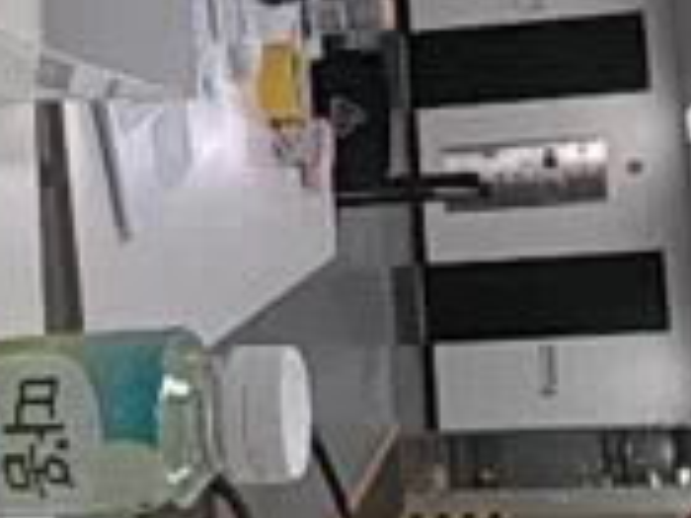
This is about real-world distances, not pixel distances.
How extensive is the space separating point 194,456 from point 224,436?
10 mm

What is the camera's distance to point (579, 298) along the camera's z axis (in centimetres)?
745.6

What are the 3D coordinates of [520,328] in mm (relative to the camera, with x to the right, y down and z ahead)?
(1211, 464, 7490)

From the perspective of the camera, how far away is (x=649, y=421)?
294.08 inches

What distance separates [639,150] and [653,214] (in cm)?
45.5

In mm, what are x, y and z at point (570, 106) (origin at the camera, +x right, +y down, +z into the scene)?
(1558, -1067, 7357)

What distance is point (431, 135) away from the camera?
7441mm

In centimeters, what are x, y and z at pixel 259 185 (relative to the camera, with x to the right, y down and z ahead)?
(-11.7, -10.3, 145.8)

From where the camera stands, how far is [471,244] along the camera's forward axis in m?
7.471

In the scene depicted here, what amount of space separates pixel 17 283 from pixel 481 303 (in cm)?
703.8

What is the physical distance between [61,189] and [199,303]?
1.185 ft

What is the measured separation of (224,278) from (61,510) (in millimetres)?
963

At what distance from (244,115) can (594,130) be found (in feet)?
20.651

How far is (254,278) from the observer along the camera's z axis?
56.10 inches

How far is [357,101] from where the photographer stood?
191.8 cm

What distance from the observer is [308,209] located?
5.826 feet

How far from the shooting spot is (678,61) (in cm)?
730.7

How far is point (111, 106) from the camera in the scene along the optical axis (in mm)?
915
